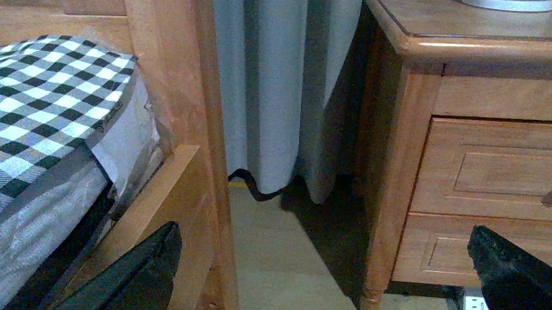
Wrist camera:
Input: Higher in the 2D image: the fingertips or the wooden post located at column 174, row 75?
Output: the wooden post located at column 174, row 75
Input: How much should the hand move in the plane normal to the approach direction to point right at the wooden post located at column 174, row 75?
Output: 4.4 in left; 1.0 in down
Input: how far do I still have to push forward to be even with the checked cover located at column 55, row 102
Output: ~5.9 in
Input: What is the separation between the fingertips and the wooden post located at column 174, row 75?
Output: ~10.5 in
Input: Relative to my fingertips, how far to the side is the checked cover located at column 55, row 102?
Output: 6.5 in left
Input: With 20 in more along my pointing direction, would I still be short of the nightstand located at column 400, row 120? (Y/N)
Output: N
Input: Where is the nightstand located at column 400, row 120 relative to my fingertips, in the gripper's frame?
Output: 4.7 in right; 3.9 in down; 12.2 in forward
